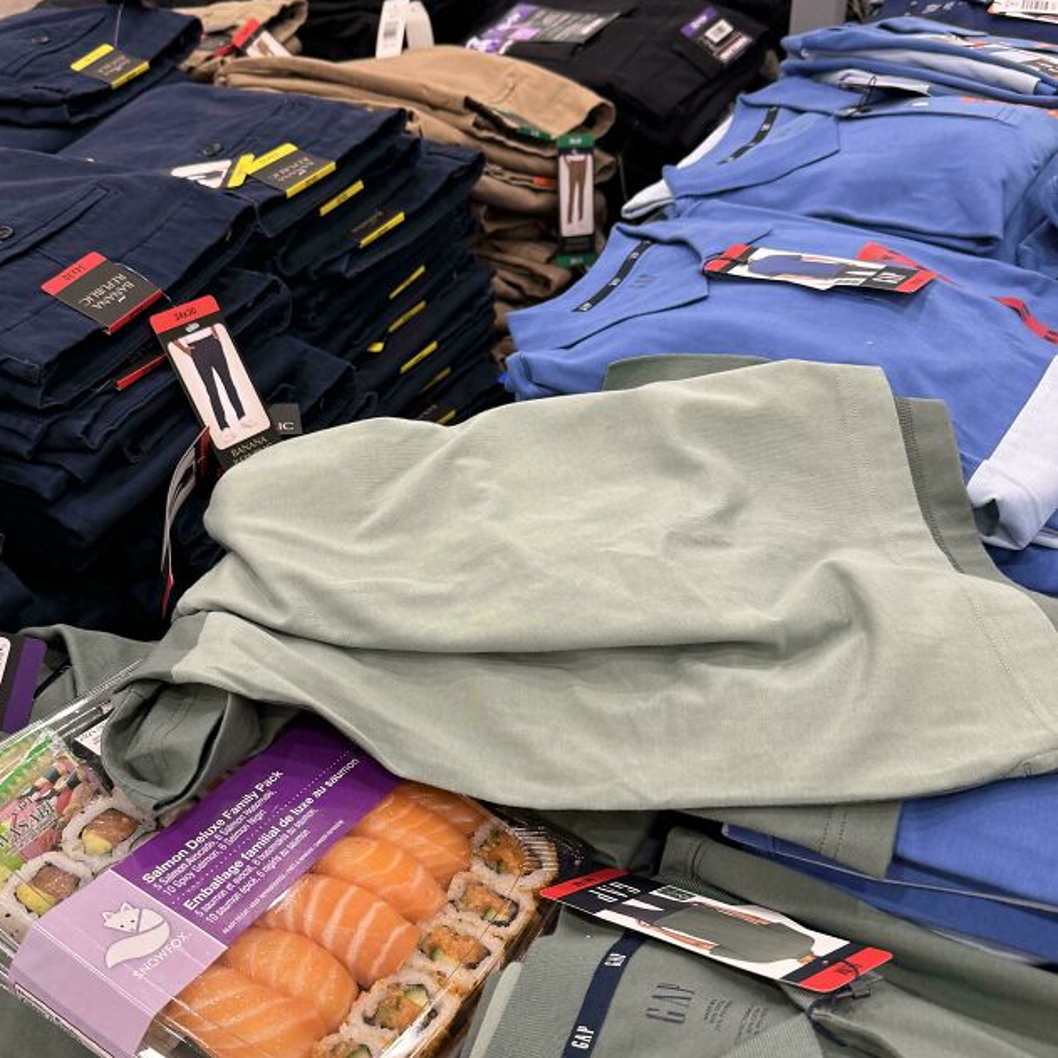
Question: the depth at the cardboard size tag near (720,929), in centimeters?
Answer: Approximately 59.0 cm

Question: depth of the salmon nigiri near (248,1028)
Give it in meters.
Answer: Approximately 0.587 m

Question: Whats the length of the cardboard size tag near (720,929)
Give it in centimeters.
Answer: Approximately 13.2 cm

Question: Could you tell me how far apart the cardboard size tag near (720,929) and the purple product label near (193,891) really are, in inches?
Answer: Approximately 8.2 in

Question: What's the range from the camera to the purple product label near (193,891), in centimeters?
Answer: Approximately 62.0 cm

